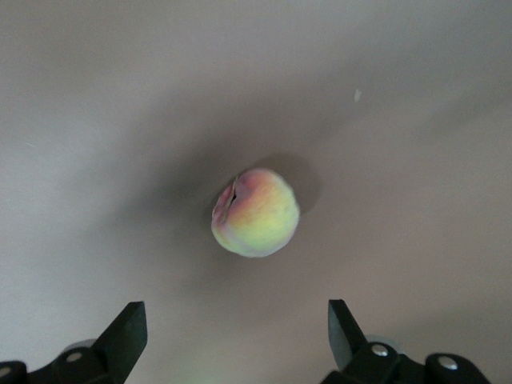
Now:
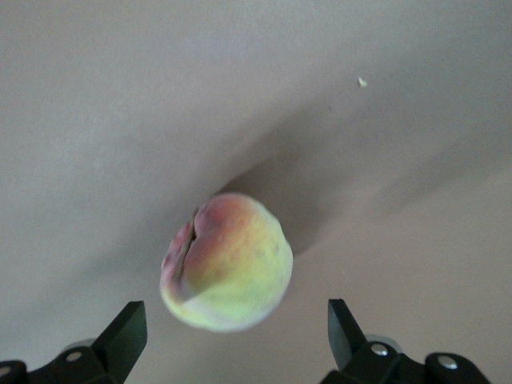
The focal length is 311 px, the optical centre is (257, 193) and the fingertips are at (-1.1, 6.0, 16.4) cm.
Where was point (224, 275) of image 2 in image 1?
[251, 222]
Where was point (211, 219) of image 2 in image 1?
[246, 186]
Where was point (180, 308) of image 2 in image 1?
[223, 239]
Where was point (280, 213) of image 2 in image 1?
[294, 182]
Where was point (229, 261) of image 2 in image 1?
[255, 214]
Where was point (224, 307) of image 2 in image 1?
[250, 241]
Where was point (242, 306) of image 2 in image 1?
[261, 242]
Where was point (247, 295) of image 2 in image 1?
[265, 236]
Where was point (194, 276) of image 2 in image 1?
[233, 221]
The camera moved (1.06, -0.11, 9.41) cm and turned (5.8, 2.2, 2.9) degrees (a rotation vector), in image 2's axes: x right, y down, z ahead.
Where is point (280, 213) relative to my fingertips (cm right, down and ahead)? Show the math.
In image 1: (294, 182)
Lens distortion: small
Without the rotation = (294, 182) rotated by (-5.8, -2.2, -2.9) degrees = (282, 212)
Disparity in x = 282 - 280 = 2 px, too small to triangulate
Depth: about 20.8 cm
Right of the camera = (x - centre x) * depth / focal length = (280 - 257) * 20.8 / 311 = 1.5 cm
Down from the camera = (y - centre y) * depth / focal length = (213 - 193) * 20.8 / 311 = 1.3 cm
From the fingertips = (right, down, depth) - fingertips = (1.5, 1.3, 20.8) - (-1.1, 6.0, 16.4) = (2.6, -4.7, 4.4) cm
Would the fingertips close on that exact spot? no
